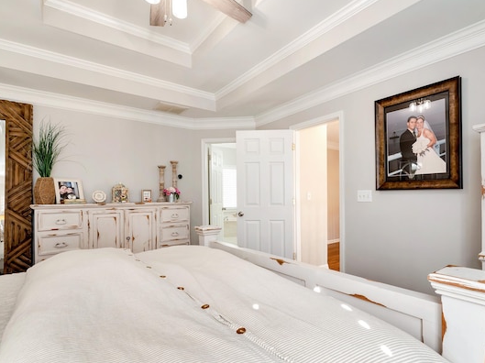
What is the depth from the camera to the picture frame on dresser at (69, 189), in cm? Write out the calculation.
Edge pixels: (54, 190), (83, 190)
Physical span parallel to the image plane ≈ 32.7 cm
Apparent span = 83 - 54 = 29 px
Focal length ≈ 270 px
Depth = focal length × physical span / apparent span = 270 × 32.7 / 29 = 304.4 cm
